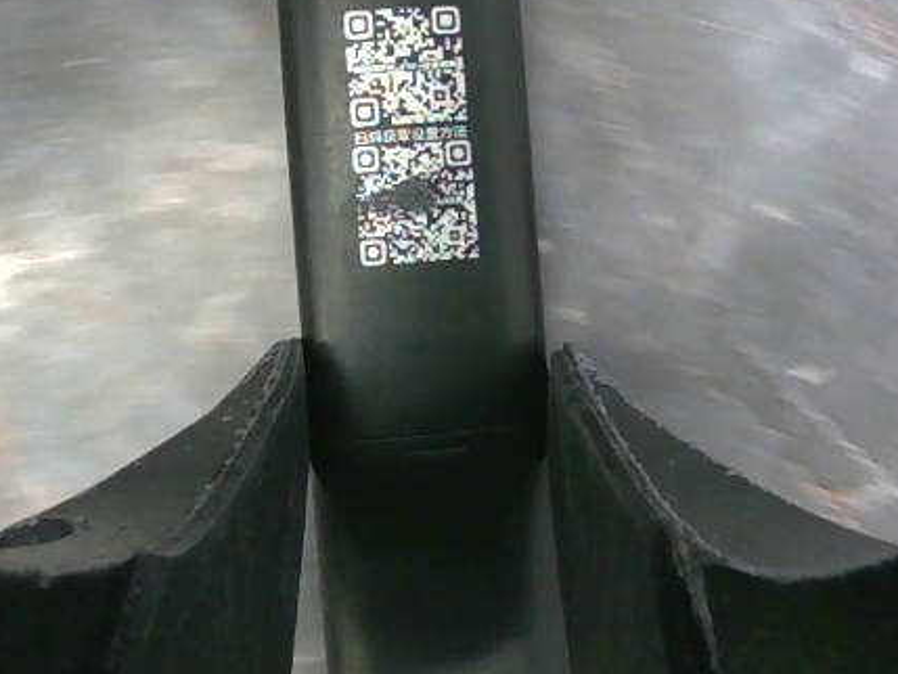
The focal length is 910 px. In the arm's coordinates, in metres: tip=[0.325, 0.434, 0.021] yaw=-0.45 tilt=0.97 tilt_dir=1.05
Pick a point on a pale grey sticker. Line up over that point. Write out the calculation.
Pale grey sticker: pixel (409, 137)
Where the gripper would land: (431, 360)
Gap right in the picture ≈ -0.004 m
Gap up in the picture ≈ 0.034 m
Picture right, in the arm's axes = (cos(yaw), sin(yaw)) = (cos(-0.45), sin(-0.45)) = (0.900, -0.435)
Picture up, in the arm's axes = (-sin(yaw), cos(yaw)) = (0.435, 0.900)
Move = gap right × picture right + gap up × picture up = -0.004 × (0.900, -0.435) + 0.034 × (0.435, 0.900) = (0.011, 0.032) m
Target = tip + move = (0.325, 0.434) + (0.011, 0.032) = (0.336, 0.466) m
Length of the move = √(0.011² + 0.032²) = 0.034 m
Lined up to begin with (within 0.02 m)? 0.034 ≥ 0.02, so no
